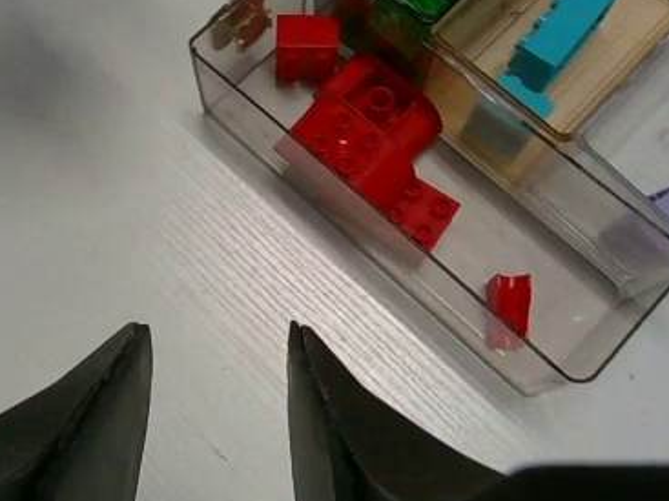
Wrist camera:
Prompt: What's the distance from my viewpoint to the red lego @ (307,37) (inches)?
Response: approximately 14.1 in

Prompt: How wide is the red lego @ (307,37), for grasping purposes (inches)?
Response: approximately 1.2 in

